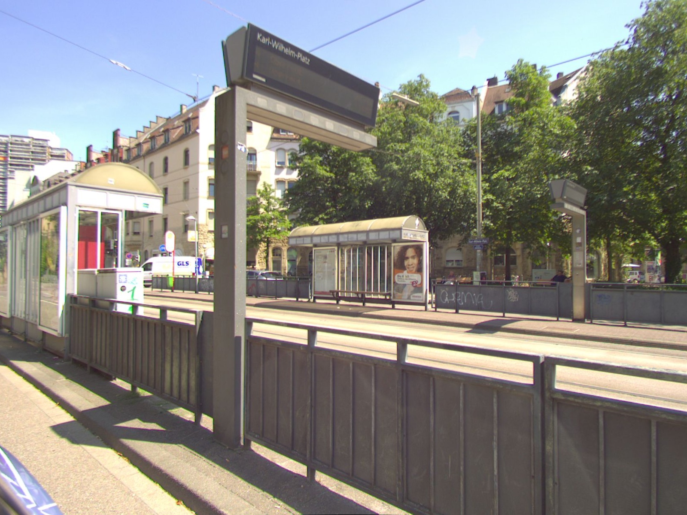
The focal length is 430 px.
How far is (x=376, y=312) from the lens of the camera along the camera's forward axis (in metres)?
12.8

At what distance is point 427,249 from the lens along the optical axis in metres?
13.3

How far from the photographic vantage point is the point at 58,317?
20.5 feet

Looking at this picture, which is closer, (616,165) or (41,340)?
(41,340)

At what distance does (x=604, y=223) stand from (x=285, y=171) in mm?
33302

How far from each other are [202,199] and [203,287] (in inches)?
934

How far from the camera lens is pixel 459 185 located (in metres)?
22.1

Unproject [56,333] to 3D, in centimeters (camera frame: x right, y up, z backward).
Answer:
(-420, -108, -636)

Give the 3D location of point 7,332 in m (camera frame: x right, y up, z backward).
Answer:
(-6.93, -1.50, -8.98)

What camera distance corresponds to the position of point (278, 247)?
45.8 metres

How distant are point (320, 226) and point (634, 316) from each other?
9.58 metres

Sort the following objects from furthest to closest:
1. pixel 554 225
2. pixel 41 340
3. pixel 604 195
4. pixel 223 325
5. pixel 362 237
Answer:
pixel 554 225
pixel 604 195
pixel 362 237
pixel 223 325
pixel 41 340

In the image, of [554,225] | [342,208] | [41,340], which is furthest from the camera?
[342,208]

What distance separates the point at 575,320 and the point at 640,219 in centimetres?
1057

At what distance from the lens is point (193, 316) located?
1353cm

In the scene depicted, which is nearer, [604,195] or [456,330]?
[456,330]

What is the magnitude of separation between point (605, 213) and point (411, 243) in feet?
40.2

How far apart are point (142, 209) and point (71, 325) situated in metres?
2.03

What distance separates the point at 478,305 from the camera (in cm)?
1216

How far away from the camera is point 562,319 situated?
10962 mm

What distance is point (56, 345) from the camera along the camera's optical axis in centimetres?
661

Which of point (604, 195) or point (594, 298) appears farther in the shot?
point (604, 195)

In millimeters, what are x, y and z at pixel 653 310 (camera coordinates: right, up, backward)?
(6844, -1142, -9318)
